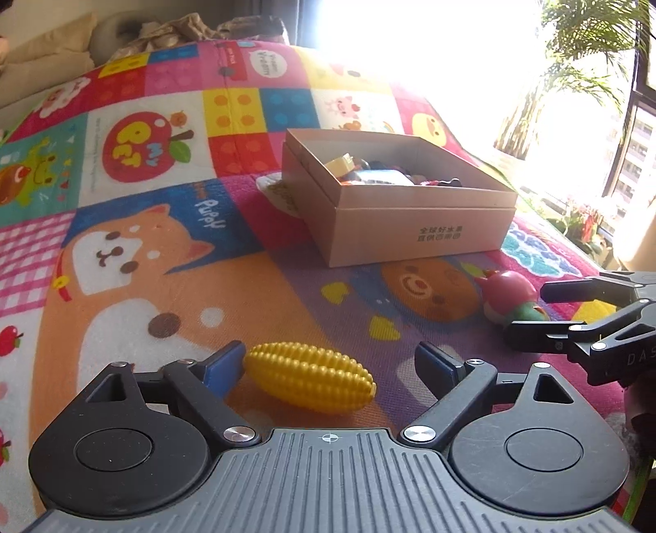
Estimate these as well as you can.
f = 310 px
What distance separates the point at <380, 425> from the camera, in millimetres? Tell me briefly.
The depth of the point at <380, 425> is 140mm.
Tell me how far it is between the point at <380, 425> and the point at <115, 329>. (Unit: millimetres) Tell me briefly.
The segment joining the point at <380, 425> and the point at <115, 329> has a length of 175mm.
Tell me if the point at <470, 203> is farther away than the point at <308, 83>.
nope
